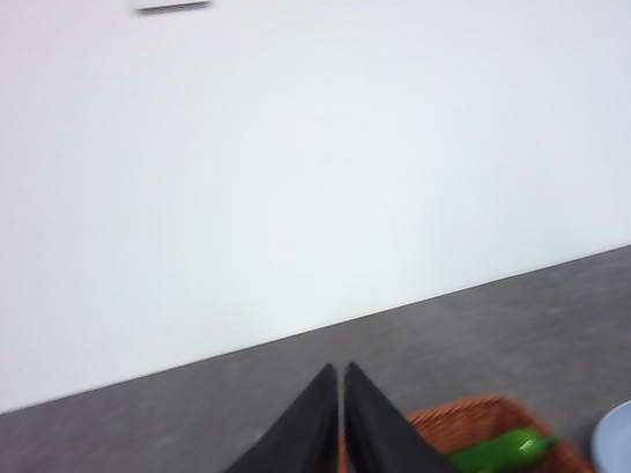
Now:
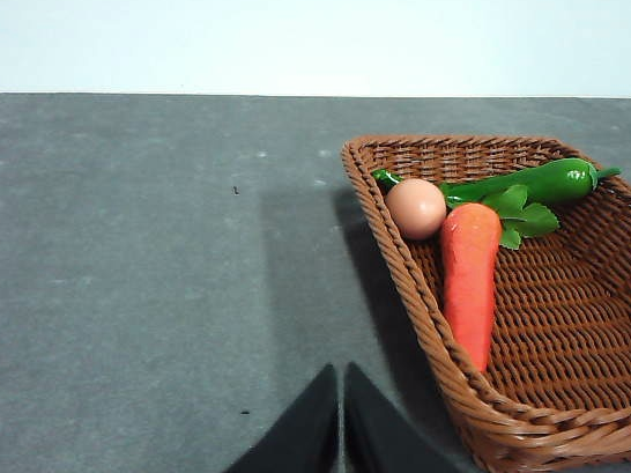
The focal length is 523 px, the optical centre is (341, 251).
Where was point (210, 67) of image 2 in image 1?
[199, 339]
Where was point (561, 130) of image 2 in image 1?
[510, 326]
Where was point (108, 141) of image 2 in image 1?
[123, 455]
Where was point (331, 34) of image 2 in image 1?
[296, 287]
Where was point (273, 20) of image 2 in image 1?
[246, 290]
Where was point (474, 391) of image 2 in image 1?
out of view
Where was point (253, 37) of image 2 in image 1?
[231, 307]
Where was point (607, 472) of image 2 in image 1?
out of view
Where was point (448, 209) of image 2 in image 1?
out of view
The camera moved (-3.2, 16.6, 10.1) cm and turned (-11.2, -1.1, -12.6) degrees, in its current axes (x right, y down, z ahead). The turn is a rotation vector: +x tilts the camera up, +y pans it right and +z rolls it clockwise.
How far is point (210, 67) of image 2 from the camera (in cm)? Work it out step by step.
In image 1: (199, 339)
Lens distortion: small
With the camera's turn undone = (199, 339) rotated by (11.2, 1.1, 12.6) degrees = (206, 205)
Disparity in y = 205 − 67 = 138 px
Pixels from centre = 205 − 251 = -46 px
Depth = (focal length × move down − pixels from centre × move ahead) / disparity = (523 × 16.6 − (-46) × 10.1) / 138 = (8681.8 − (-464.6)) / 138 = 9146.4 / 138 = 66.3 cm
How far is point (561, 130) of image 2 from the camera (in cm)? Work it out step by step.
In image 1: (510, 326)
Lens distortion: small
With the camera's turn undone = (510, 326) rotated by (11.2, 1.1, 12.6) degrees = (509, 260)
Disparity in y = 260 − 130 = 130 px
Pixels from centre = 260 − 251 = 9 px
Depth = (focal length × move down − pixels from centre × move ahead) / disparity = (523 × 16.6 − 9 × 10.1) / 130 = (8681.8 − 90.9) / 130 = 8590.9 / 130 = 66.1 cm
